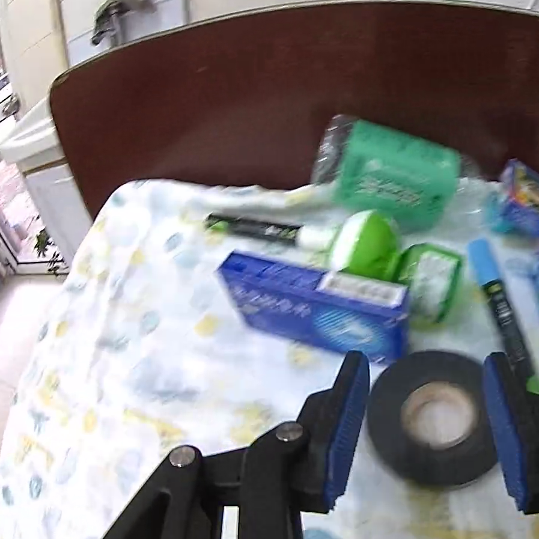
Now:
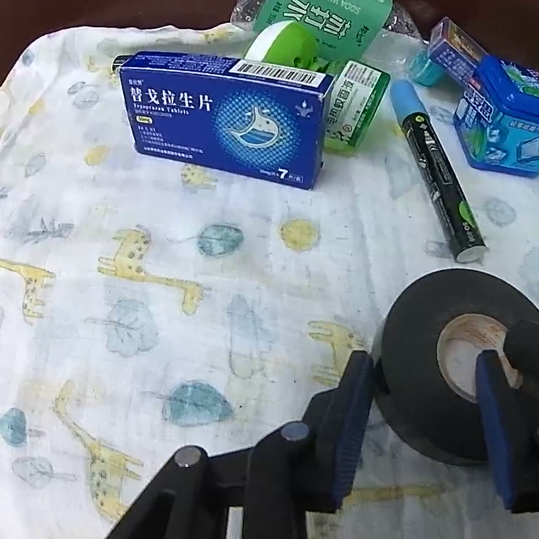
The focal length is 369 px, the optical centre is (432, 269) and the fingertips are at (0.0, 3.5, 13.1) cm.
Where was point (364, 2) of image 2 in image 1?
[432, 170]
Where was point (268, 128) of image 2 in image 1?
[360, 332]
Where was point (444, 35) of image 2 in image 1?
[513, 188]
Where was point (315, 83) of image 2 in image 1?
[395, 301]
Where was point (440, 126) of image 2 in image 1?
[516, 283]
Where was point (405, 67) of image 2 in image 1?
[481, 217]
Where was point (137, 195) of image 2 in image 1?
[252, 370]
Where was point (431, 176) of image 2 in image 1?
[507, 349]
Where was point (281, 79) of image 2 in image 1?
[365, 297]
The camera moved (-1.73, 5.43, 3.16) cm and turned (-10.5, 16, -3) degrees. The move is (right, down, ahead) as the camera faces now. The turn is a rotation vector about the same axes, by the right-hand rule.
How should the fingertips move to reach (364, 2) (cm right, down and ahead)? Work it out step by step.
In image 1: (432, 170)
Lens distortion: too large to triangulate
Depth by eye ~ 17.5 cm
Right of the camera ~ -4.1 cm
Down from the camera ~ -16.0 cm
Offset = (right, down, depth) - fingertips = (-4.1, -16.0, 17.5) - (0.0, 3.5, 13.1) = (-4.1, -19.5, 4.4) cm
If I closed now, would that point be between the fingertips? no
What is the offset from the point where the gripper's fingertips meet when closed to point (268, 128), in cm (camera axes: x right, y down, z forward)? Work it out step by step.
In image 1: (360, 332)
Lens distortion: too large to triangulate
Depth by eye ~ 13.4 cm
Right of the camera ~ -6.8 cm
Down from the camera ~ -5.9 cm
Offset = (right, down, depth) - fingertips = (-6.8, -5.9, 13.4) - (0.0, 3.5, 13.1) = (-6.8, -9.4, 0.3) cm
If I closed now, would that point be between the fingertips? no
